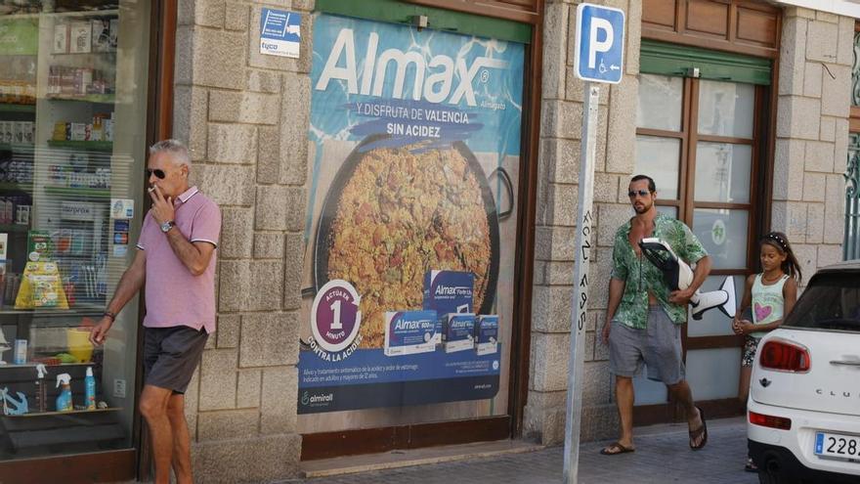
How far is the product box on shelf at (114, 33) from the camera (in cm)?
825.0
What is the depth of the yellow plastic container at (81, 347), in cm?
823.4
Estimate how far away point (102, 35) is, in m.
8.23
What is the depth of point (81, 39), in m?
8.16
